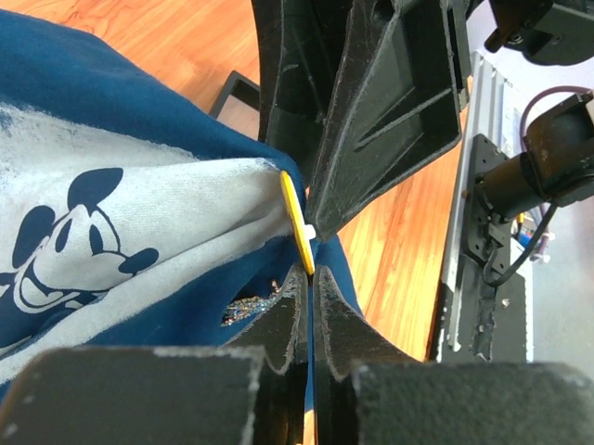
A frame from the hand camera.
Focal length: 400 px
Prompt: which one closer to camera, the point at [345, 81] or the point at [541, 347]?
Response: point at [345, 81]

Prompt: i need the depth for the point at [56, 90]
(in inches) Digits only.
Response: 6.7

Prompt: Quick one: depth of the point at [514, 175] in inches? Digits only.
Response: 16.9

Prompt: how far is the point at [541, 347] from the point at [514, 175] in real life
(in inches) Digits only.
Response: 7.5

Prompt: Compute the depth of the point at [309, 138] in camera coordinates. (in inches) Digits only.
Response: 7.0

Prompt: Camera-to-point at [391, 315] range in inches? Digits only.
Response: 13.3

